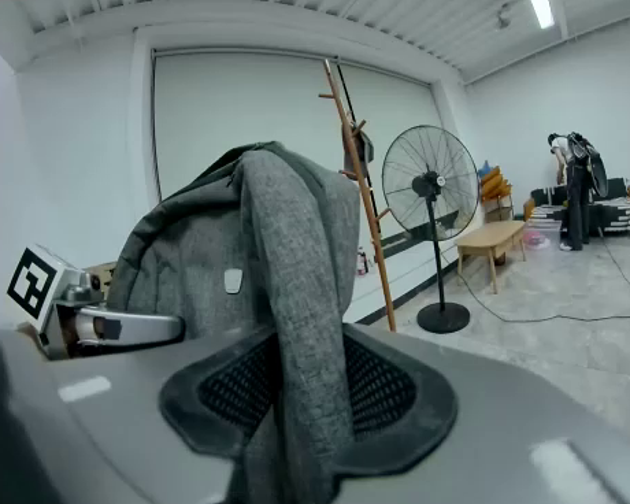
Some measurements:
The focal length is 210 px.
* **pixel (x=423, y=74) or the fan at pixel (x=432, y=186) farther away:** Pixel (x=423, y=74).
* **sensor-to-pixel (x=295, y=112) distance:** 1.5 meters.
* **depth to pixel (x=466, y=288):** 1.8 meters.
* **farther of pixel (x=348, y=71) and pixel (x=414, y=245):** Pixel (x=414, y=245).
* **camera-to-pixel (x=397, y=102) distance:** 2.0 meters.
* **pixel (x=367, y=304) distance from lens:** 1.7 meters.
